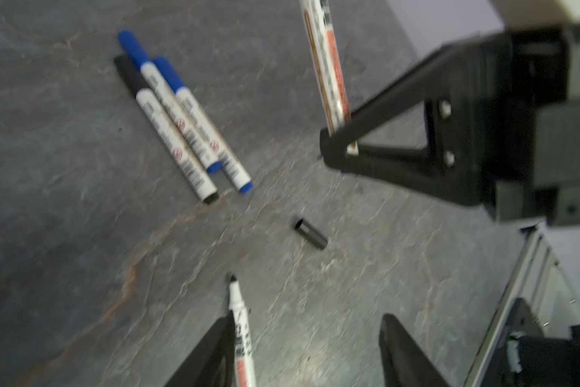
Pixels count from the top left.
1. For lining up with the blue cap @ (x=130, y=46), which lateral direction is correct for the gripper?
Left.
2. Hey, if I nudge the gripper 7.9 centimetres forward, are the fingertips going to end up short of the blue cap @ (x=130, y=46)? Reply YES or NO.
YES.
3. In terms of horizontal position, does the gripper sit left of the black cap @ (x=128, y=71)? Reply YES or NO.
NO.
